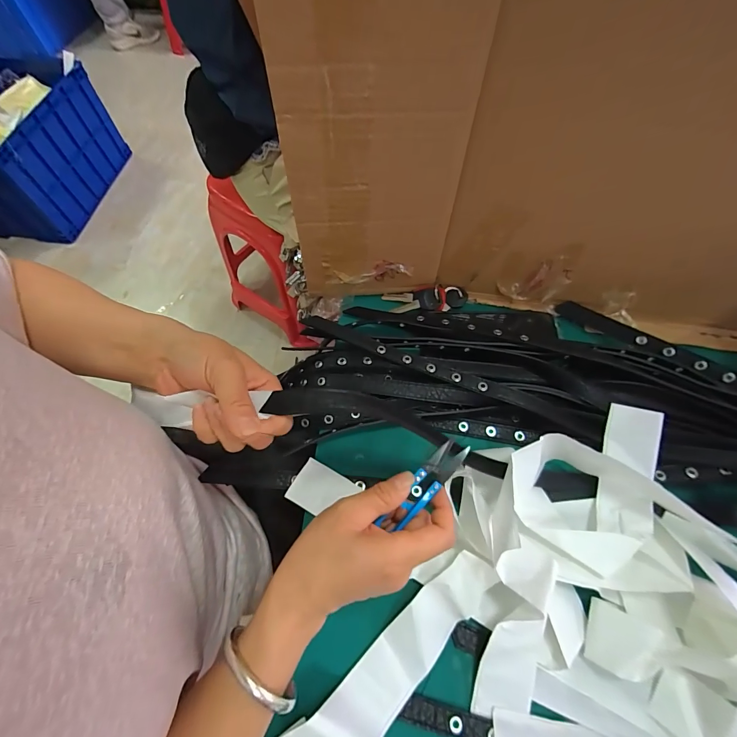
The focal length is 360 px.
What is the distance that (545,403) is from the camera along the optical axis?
0.38 metres

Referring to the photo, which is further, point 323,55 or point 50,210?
point 50,210

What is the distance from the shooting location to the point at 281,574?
24.4 cm

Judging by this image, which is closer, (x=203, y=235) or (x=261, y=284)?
(x=261, y=284)

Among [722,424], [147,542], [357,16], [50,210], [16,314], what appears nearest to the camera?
[147,542]

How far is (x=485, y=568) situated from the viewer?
0.32 metres

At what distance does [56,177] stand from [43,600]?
5.452 ft

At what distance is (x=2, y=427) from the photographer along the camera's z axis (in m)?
0.17

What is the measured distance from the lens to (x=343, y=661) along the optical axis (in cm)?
30.4

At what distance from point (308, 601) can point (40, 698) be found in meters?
0.13

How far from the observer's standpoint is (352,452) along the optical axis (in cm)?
39.0

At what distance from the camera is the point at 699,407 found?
37.1 centimetres

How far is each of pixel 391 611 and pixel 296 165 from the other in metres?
0.41

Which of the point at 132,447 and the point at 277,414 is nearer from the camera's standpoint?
the point at 132,447

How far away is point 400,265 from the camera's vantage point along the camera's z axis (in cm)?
43.5

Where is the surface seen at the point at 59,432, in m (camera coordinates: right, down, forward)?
(-0.171, 0.036, 0.199)

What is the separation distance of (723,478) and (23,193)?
182.7 centimetres

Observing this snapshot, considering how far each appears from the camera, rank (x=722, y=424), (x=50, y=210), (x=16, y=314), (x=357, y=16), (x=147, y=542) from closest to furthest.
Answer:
(x=147, y=542) < (x=357, y=16) < (x=16, y=314) < (x=722, y=424) < (x=50, y=210)

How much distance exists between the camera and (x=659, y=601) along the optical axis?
0.32m

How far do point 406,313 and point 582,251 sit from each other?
0.20m

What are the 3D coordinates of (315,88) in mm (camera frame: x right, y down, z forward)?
(-41, -218, 280)

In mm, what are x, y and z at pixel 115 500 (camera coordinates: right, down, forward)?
(-149, 77, 211)

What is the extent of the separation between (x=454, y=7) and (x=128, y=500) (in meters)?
0.38
